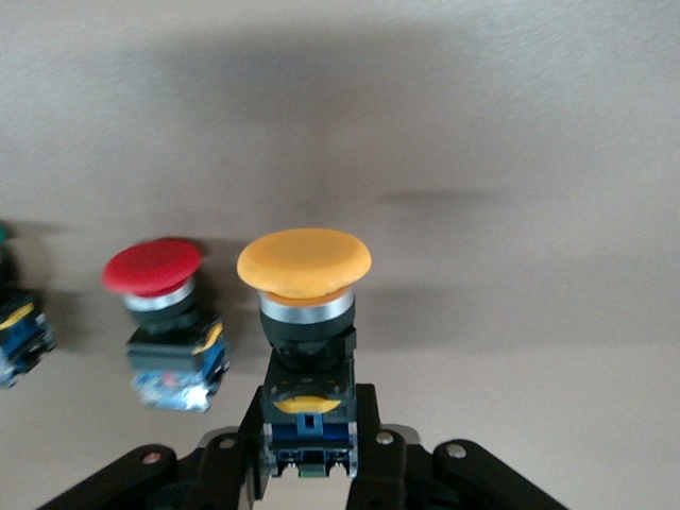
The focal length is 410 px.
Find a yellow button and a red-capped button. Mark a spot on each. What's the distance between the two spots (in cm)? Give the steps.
Yellow button: pixel (301, 262), depth ≈ 12.1 cm
Red-capped button: pixel (150, 270), depth ≈ 16.7 cm
Offset in the image plane ≈ 6.7 cm
Depth offset = 16.7 - 12.1 = 4.6 cm
Distance = √(offset in the image plane² + depth offset²) = √(6.7² + 4.6²) = 8.1 cm
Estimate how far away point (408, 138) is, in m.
0.158
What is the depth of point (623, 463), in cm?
21.9
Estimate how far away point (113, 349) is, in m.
0.224
